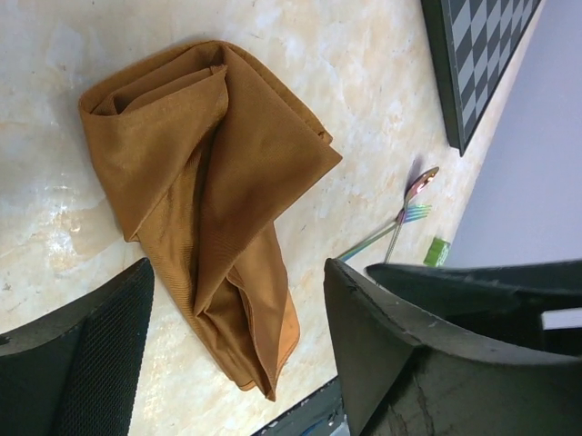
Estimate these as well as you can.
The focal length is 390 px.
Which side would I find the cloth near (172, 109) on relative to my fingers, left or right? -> left
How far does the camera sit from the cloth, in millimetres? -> 168 millimeters
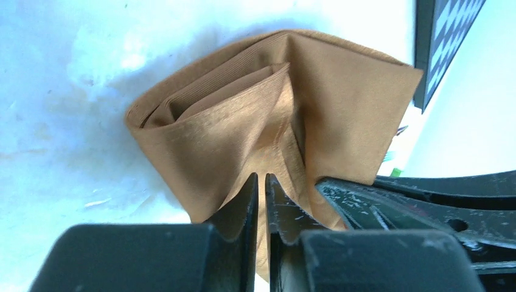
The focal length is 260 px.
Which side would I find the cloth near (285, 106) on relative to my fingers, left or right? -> right
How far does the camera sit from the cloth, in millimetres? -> 148 millimeters
